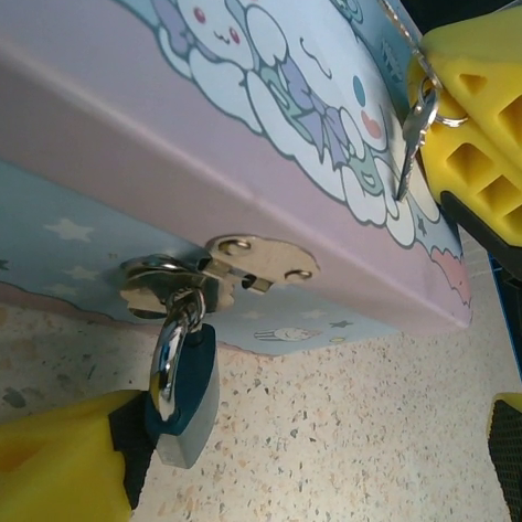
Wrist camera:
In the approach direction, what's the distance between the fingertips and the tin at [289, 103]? approximately 0.006m
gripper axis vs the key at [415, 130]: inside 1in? no
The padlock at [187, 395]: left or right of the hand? left
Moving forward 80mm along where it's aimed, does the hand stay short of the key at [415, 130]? no
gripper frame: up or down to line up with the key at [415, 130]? up
